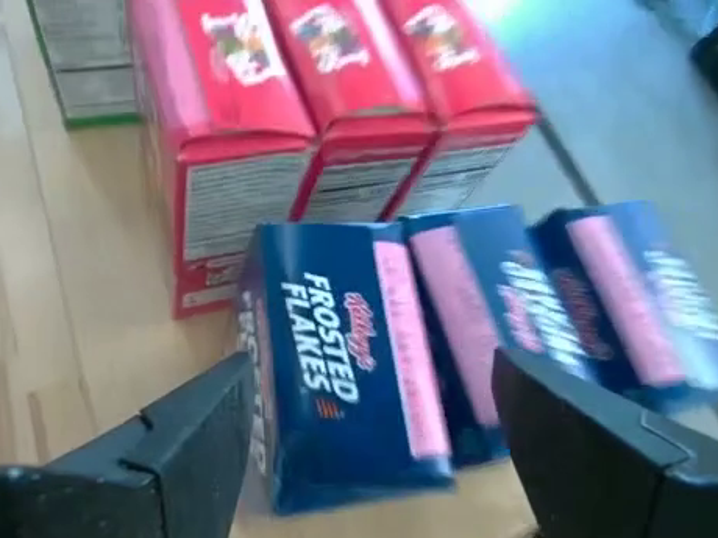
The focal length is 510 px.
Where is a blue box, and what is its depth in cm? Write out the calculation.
Pixel: (664, 359)
Endpoints: (586, 209), (690, 404)
Size in pixels = √((690 − 586)² + (404 − 209)²) = 221 px
Physical size ≈ 6.4 cm
Distance = focal length × physical size / size in pixels = 510 × 6.4 / 221 = 14.8 cm
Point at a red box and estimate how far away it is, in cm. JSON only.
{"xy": [231, 133], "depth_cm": 13.8}
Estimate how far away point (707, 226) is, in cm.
179.1
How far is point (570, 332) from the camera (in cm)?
13.6
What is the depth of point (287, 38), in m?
0.159
